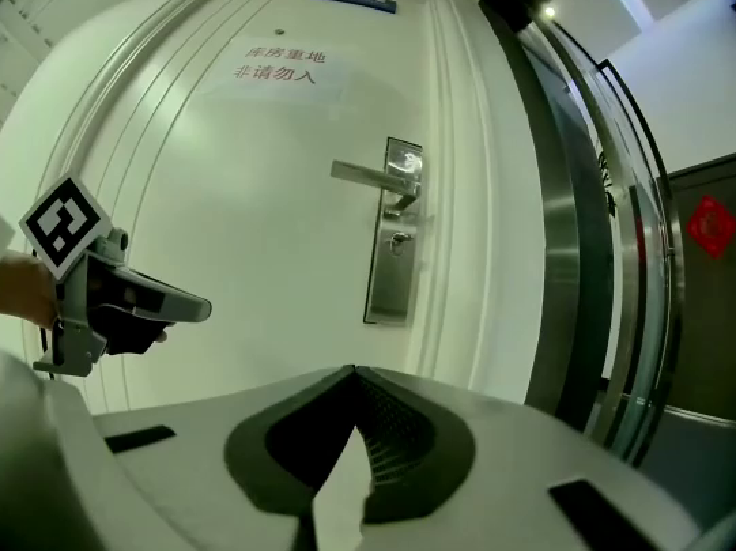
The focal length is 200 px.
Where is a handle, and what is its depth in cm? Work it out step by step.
Position in the image: (378, 176)
Opposite edges: (330, 174), (416, 197)
Span in the image = sqrt((416 - 330)**2 + (197 - 174)**2) = 89 px
Physical span ~ 12.5 cm
Depth = focal length * physical span / span in the image = 200 * 12.5 / 89 = 28.1 cm
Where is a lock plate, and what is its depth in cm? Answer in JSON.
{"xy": [395, 248], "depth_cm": 32.4}
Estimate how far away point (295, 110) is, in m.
0.321
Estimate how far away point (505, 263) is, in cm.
33.2
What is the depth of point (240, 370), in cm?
28.3
